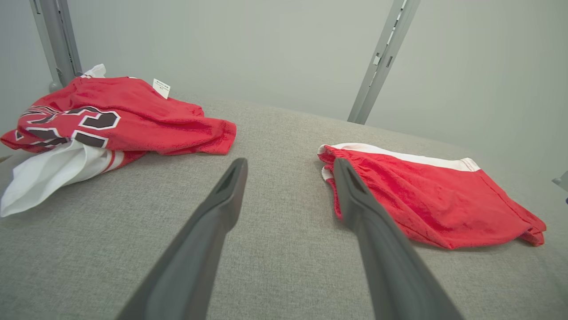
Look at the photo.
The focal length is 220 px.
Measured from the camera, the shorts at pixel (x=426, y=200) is twenty-five centimetres away.
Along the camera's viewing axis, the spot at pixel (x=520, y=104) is eighty centimetres out.
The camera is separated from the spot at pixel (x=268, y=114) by forty-four centimetres.
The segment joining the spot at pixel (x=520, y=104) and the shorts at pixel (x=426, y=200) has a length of ninety-seven centimetres.
